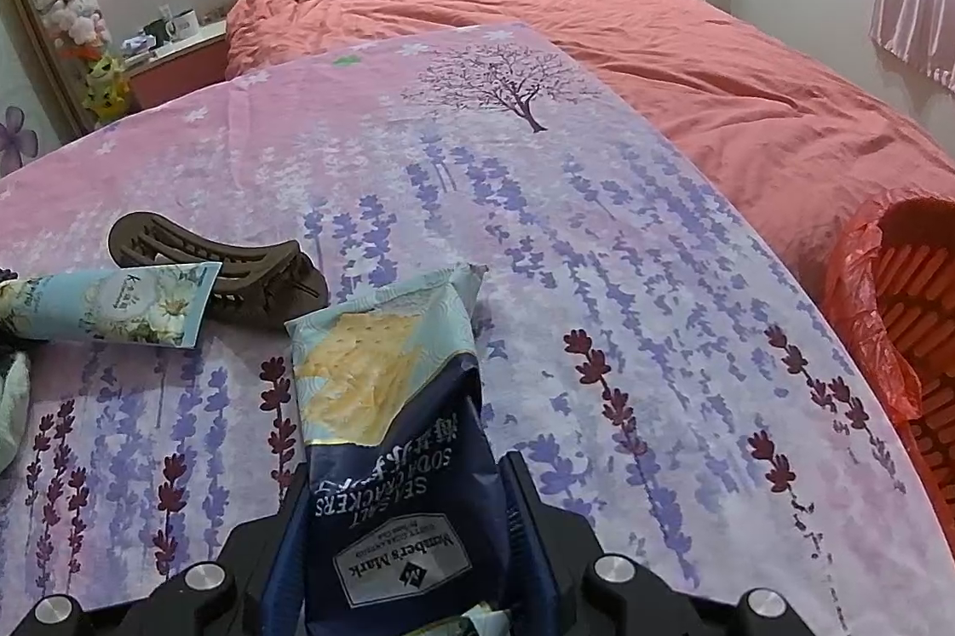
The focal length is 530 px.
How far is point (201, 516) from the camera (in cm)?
13.3
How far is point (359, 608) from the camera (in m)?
0.093
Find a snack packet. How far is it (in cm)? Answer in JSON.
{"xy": [405, 554], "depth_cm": 9.7}
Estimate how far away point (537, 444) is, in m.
0.134
